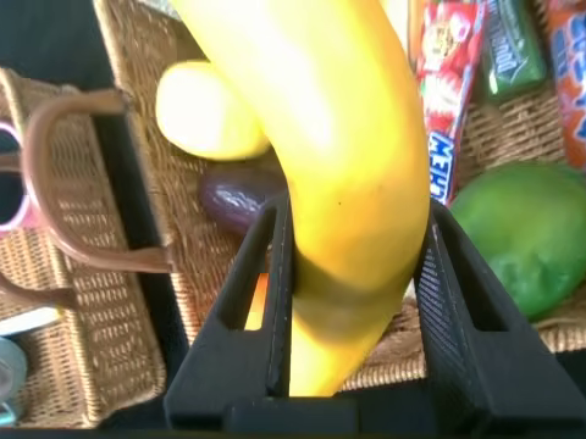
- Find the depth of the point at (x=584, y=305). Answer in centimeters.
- 16.6 cm
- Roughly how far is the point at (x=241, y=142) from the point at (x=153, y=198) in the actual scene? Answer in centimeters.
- 6.4 cm
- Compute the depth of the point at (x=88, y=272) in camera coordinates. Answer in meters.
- 0.321 m
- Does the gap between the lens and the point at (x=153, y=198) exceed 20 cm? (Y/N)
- Y
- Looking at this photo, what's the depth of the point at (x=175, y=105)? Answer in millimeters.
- 244 mm
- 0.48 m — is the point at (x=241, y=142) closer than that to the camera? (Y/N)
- Y
